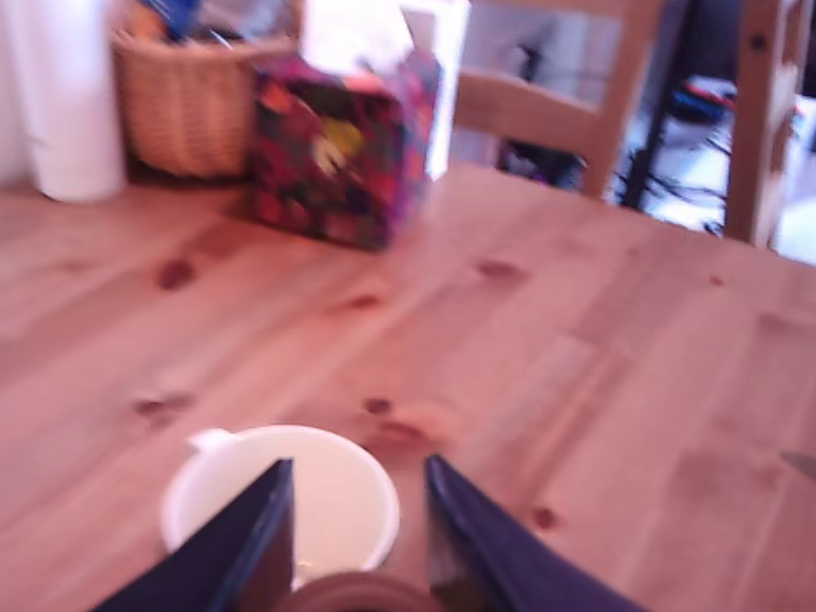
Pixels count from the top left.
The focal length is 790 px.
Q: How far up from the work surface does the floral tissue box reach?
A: 121 mm
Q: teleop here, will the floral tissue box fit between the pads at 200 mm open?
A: yes
